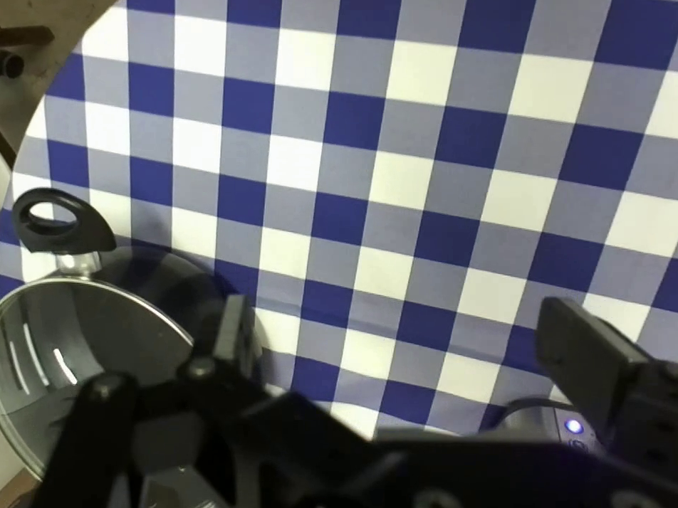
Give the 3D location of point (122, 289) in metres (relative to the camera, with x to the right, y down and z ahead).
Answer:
(-0.169, 0.028, 0.395)

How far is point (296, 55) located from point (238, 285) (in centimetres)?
21.3

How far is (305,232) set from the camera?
17.94 inches

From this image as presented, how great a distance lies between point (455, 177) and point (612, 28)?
0.14m

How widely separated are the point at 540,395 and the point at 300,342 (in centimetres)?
21.6

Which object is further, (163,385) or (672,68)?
(672,68)

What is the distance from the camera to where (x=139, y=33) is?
0.42m

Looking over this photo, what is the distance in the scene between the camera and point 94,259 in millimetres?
421

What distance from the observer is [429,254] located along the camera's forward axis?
44.0 centimetres

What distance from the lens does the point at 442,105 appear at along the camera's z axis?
396mm

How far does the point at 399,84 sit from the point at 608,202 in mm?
174

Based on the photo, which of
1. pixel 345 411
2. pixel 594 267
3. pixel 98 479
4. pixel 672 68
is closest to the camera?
pixel 98 479

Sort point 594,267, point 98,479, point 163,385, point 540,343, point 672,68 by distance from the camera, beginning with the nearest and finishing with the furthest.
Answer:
point 98,479
point 163,385
point 540,343
point 672,68
point 594,267

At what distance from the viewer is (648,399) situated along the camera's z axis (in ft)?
0.34

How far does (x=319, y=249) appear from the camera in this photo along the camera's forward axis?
18.08 inches

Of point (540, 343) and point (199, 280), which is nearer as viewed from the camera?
point (540, 343)

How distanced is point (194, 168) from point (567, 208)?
0.999ft

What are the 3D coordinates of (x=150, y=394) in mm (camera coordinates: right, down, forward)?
(-40, 30, 108)

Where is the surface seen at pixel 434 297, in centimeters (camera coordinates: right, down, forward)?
(8.1, 3.7, 45.2)

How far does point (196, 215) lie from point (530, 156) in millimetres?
283

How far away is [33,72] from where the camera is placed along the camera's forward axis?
1.39 m

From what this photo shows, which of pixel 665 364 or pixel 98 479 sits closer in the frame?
pixel 98 479

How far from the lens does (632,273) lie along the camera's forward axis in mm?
412
